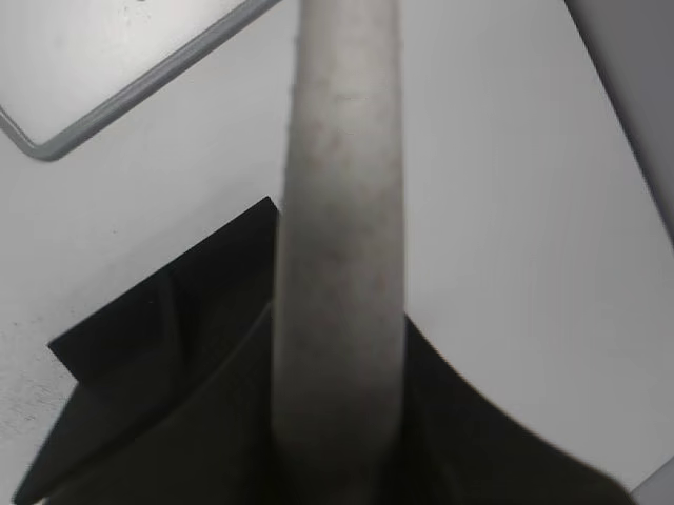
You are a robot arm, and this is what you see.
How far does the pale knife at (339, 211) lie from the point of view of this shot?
7.1 centimeters
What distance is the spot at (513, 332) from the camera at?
37.8 centimeters
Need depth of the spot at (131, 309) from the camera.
31.9 centimeters
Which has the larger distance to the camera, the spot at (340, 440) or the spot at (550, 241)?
The spot at (550, 241)
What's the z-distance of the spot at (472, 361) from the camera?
37.5 centimeters
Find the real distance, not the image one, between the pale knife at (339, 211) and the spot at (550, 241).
33.7 centimeters
